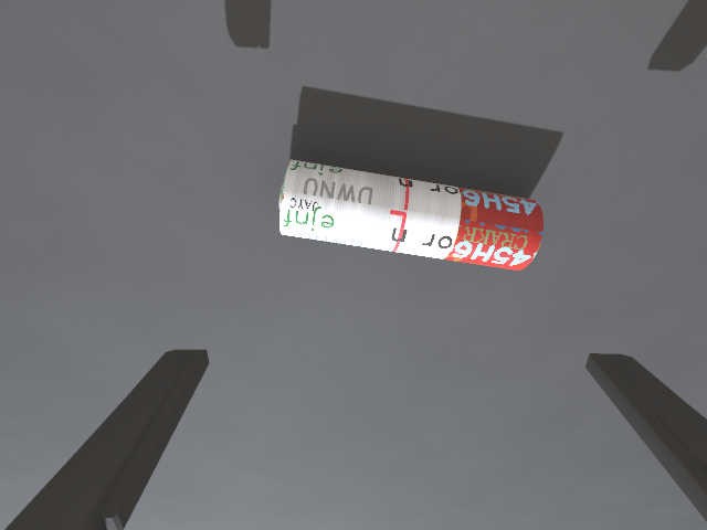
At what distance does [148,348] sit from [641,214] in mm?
195

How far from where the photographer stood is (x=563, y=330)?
156 mm

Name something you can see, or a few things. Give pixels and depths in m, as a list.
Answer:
- battery [409,216]: 0.103 m

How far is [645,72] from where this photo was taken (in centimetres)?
9.6

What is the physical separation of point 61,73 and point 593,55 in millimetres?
134

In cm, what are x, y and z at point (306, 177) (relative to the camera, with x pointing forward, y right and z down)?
(10.2, -1.2, -2.3)

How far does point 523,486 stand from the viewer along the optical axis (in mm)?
249

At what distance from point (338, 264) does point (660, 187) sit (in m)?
0.101

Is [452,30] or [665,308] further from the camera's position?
[665,308]

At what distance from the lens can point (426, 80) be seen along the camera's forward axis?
0.327 feet

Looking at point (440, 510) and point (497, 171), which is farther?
point (440, 510)

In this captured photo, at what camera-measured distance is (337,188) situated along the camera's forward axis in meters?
0.102

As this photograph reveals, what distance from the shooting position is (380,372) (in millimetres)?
179

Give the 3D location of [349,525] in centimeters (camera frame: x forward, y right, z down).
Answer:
(30.7, -0.3, 20.3)

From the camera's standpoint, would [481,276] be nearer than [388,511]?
Yes

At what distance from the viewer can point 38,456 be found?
0.252 metres

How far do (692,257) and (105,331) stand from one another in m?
0.224

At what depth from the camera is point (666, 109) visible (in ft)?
0.333
